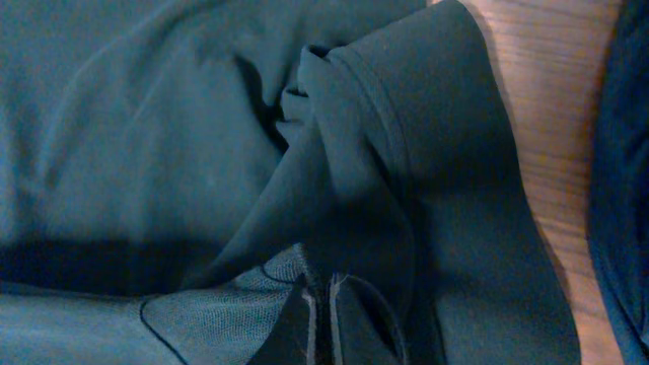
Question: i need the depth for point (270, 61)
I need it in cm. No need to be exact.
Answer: Approximately 19 cm.

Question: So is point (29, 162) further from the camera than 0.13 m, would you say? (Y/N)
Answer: Y.

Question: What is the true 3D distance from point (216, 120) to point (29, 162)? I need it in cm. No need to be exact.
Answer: Estimated: 14 cm.

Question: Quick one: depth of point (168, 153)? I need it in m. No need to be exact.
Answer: Roughly 0.20 m from the viewpoint.

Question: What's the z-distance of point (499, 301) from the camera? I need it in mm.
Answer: 146 mm.

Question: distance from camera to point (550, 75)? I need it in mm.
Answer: The camera is 174 mm from point (550, 75).

